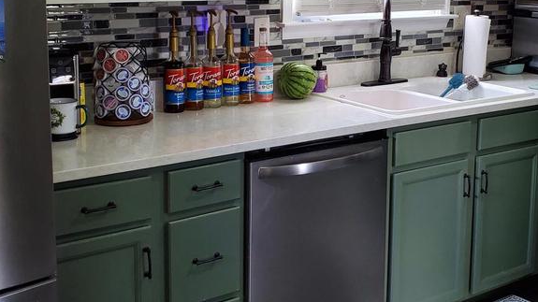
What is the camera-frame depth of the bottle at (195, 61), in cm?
287.6
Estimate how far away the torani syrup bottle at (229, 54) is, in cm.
296.7
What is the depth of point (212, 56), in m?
2.857
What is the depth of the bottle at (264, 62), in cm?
302.3
